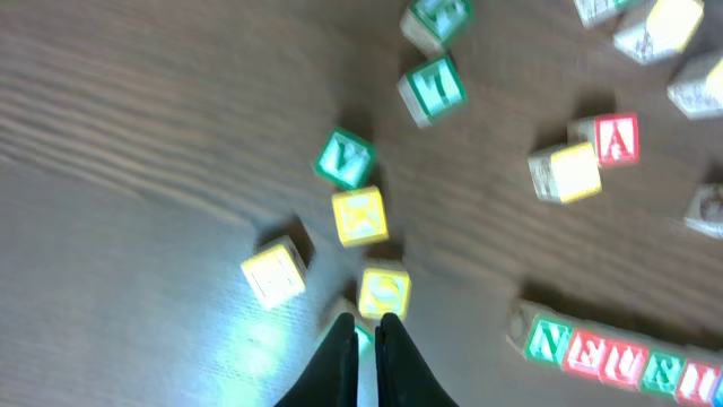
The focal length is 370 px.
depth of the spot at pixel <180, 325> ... 26 cm.
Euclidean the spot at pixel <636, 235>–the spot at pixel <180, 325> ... 35 cm.
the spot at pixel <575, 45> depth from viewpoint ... 26 cm.
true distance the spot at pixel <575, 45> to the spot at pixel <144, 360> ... 38 cm.
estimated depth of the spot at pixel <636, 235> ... 28 cm.
